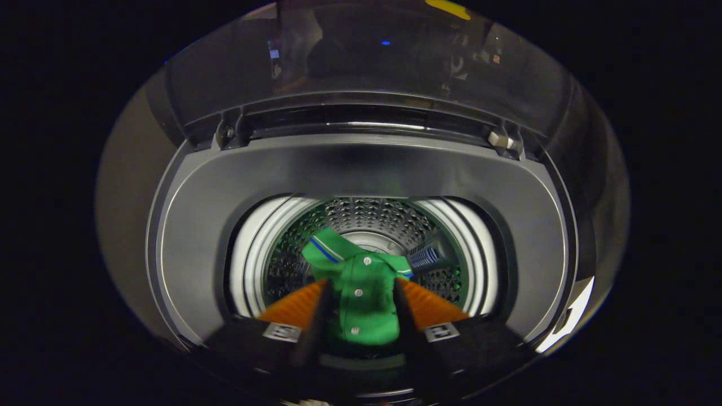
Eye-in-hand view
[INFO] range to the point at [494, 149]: 0.110 m
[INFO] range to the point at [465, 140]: 0.113 m
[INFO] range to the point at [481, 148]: 0.108 m
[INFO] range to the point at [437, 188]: 0.137 m
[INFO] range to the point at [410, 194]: 0.147 m
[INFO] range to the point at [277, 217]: 0.183 m
